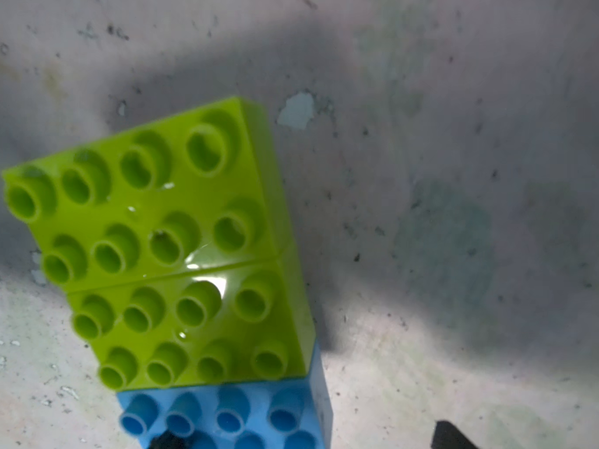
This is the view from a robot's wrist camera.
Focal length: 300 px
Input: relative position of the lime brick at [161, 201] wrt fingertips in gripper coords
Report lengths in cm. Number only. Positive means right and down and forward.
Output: -3.2, -7.1, 0.3
